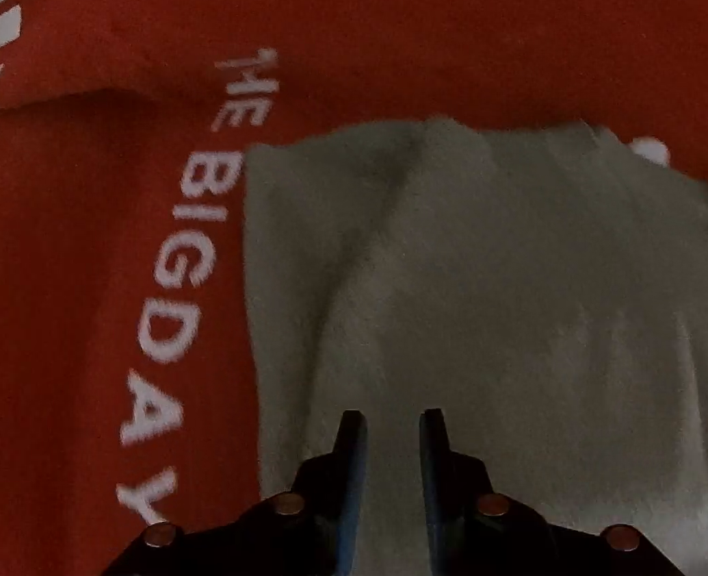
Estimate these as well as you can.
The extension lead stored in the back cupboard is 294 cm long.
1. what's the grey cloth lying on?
Red fabric with printed lettering
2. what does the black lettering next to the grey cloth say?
The lettering is actually white, and it reads "THE BIG DAY".
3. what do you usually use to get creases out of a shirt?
An iron
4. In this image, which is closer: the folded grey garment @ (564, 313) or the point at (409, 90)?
the folded grey garment @ (564, 313)
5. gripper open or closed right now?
Open
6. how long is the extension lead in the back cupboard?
294 cm
